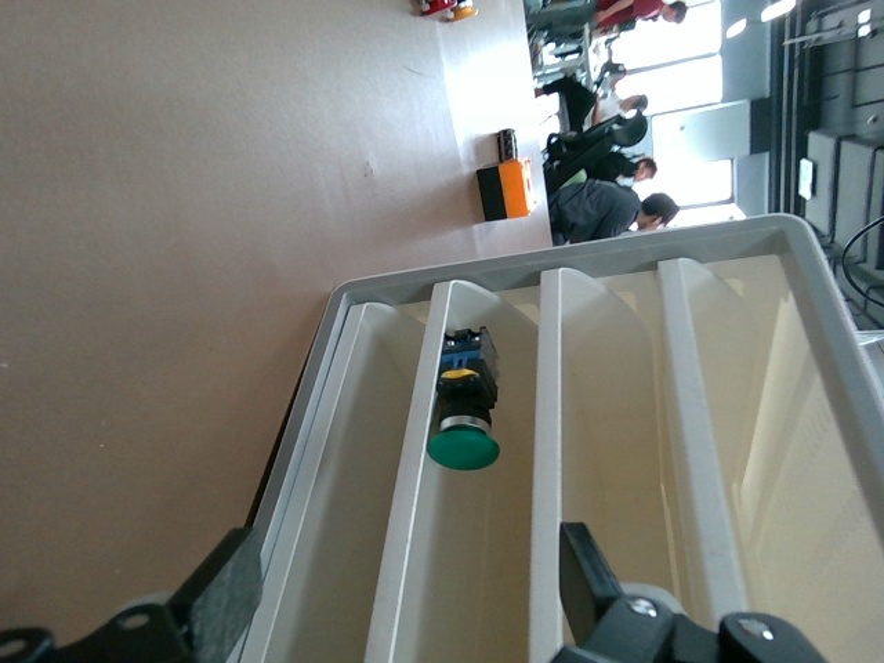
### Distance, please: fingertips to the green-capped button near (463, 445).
123 mm.

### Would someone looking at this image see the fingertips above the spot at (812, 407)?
No.

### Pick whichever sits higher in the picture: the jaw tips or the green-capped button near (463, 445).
The green-capped button near (463, 445).

